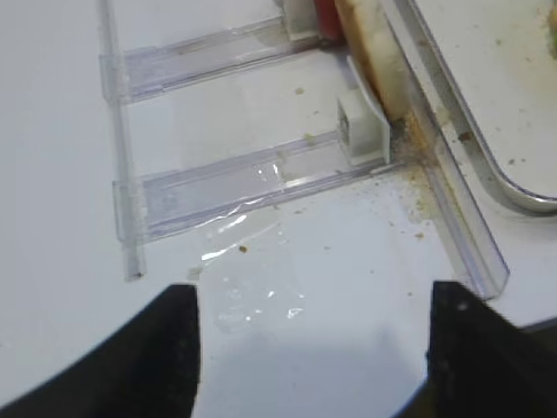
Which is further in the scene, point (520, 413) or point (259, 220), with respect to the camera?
point (259, 220)

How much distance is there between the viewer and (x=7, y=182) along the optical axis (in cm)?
34.4

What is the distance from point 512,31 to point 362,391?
9.28 inches

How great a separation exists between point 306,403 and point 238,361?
3.8 cm

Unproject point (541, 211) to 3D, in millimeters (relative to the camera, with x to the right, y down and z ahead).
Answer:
(135, 1, 283)

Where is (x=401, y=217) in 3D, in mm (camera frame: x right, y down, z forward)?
(66, 4, 295)

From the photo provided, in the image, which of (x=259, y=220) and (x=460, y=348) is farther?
(x=259, y=220)

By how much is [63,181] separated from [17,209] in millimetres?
29

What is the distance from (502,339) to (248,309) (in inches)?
8.07

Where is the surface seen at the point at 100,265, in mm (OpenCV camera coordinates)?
(-95, 30, 309)

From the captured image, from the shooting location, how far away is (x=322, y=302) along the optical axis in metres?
0.280

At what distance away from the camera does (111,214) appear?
0.323 m

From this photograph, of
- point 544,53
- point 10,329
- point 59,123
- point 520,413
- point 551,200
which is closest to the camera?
point 520,413

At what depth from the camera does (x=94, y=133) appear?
13.89 inches

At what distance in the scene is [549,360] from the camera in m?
0.083

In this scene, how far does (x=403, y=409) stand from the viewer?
0.252 meters

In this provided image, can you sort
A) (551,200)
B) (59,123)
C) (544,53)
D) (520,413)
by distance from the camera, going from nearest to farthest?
(520,413) → (551,200) → (544,53) → (59,123)

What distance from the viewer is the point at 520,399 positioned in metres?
0.073

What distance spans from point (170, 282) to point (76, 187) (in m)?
0.088

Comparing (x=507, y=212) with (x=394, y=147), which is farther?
(x=394, y=147)

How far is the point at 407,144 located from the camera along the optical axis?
315 mm

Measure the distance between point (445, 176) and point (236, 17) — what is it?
184mm

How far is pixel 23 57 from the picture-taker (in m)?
0.394
